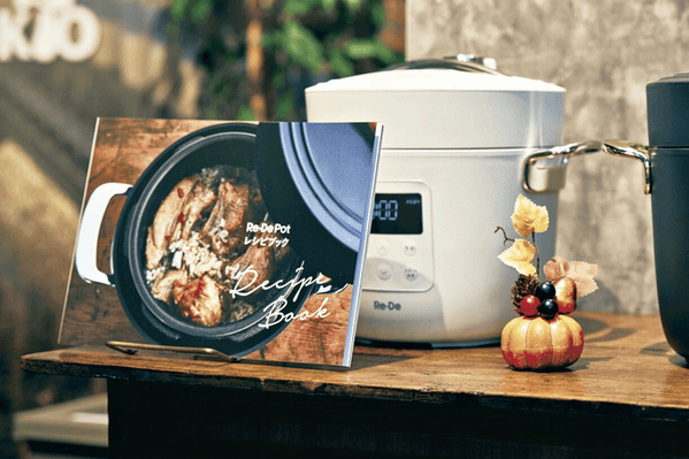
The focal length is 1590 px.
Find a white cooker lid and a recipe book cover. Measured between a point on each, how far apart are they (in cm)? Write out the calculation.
White cooker lid: pixel (445, 105), depth ≈ 128.6 cm
Recipe book cover: pixel (224, 237), depth ≈ 127.8 cm
Gap in the image plane ≈ 20.7 cm
Depth gap = 128.6 − 127.8 = 0.8 cm
Total distance = √(gap in the image plane² + depth gap²) = √(20.7² + 0.8²) = 20.7 cm
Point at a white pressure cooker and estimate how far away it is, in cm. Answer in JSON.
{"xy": [450, 191], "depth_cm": 129.5}
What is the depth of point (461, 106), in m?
1.289
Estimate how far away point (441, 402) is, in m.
1.153
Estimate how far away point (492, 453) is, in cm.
117.5
